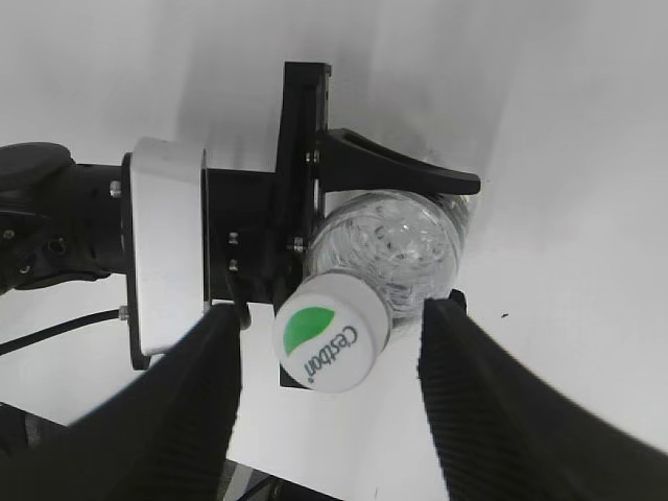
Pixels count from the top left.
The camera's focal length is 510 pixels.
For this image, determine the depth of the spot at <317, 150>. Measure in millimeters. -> 224 millimetres
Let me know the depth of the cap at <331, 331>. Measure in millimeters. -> 140 millimetres
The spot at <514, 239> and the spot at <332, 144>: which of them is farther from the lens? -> the spot at <514, 239>
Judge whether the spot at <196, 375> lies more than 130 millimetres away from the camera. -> no
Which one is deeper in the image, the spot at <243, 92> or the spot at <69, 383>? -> the spot at <69, 383>
